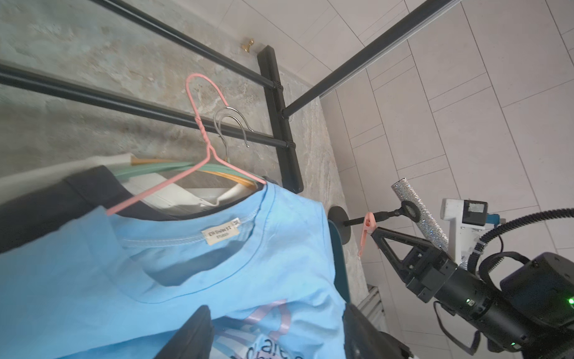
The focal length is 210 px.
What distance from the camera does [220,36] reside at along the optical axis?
19.87 inches

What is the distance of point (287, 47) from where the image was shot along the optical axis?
2.060ft

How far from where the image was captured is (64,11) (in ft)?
0.938

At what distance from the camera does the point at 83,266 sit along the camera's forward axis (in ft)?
0.414

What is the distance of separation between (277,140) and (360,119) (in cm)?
41.8

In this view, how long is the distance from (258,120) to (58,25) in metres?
0.338

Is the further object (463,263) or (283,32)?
(283,32)

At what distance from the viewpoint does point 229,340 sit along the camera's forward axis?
19.4 centimetres

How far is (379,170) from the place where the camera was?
0.735m

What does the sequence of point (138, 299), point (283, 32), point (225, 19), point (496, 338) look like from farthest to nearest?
1. point (283, 32)
2. point (225, 19)
3. point (496, 338)
4. point (138, 299)

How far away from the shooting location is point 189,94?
0.380m

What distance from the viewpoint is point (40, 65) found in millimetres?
251

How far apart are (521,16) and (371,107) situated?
0.361m

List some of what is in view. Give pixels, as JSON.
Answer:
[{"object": "pink wire hanger", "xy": [185, 173]}]

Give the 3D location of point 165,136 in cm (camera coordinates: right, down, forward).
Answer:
(-19.7, -6.5, 33.8)

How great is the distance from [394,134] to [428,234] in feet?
1.074

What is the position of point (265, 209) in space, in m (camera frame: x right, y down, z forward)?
(-0.029, 0.037, 0.271)
